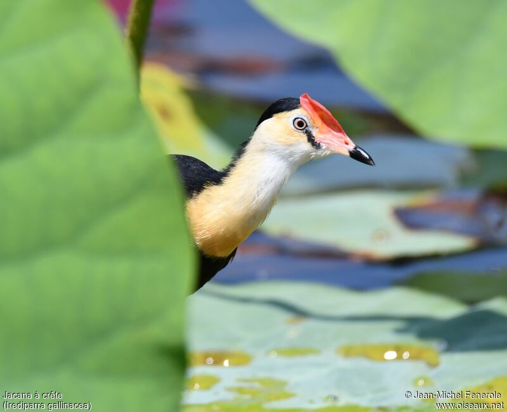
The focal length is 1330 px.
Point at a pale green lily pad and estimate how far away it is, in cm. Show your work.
Position in the image: (360, 224)
Endpoints: (272, 211), (474, 241)
Size in the image = √((474 - 272)² + (241 - 211)²) = 204 px
True size ≈ 9.5 cm
Depth = focal length · true size / size in the image = 1330 · 9.5 / 204 = 61.9 cm
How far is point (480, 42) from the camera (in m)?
0.36
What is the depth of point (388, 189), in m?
0.68
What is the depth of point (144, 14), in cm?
43.6
